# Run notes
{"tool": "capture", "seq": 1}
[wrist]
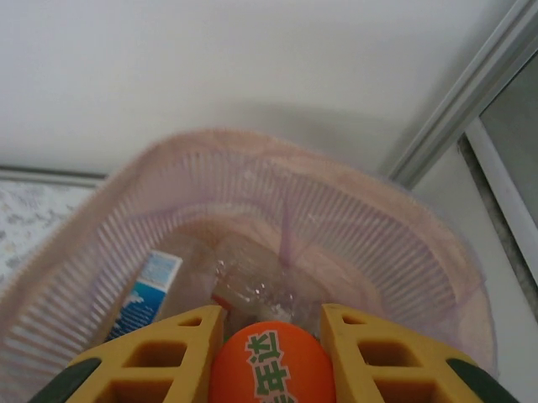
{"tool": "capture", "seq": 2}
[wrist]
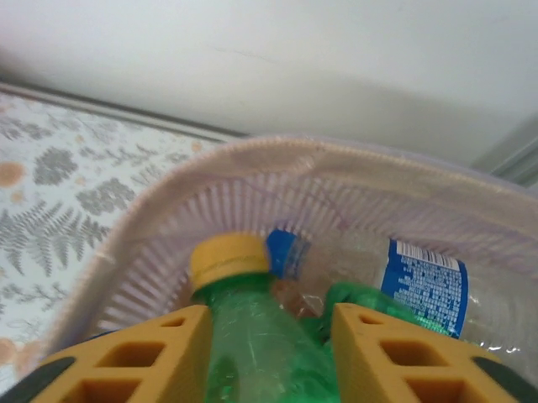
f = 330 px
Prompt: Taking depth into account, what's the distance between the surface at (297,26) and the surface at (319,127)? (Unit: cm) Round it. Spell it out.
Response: seventeen centimetres

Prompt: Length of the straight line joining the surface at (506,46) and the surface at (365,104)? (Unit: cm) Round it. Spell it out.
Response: sixteen centimetres

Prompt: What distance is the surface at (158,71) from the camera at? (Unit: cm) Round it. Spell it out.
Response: forty-seven centimetres

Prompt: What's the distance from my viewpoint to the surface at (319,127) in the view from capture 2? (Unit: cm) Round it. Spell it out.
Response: fifty-one centimetres

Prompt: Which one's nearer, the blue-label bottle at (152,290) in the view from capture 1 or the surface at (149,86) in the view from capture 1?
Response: the blue-label bottle at (152,290) in the view from capture 1

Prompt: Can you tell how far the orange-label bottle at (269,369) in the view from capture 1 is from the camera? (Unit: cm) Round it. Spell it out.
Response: eight centimetres

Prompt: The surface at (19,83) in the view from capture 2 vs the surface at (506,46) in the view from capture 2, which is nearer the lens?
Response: the surface at (506,46) in the view from capture 2

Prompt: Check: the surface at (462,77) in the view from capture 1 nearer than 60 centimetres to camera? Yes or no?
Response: yes

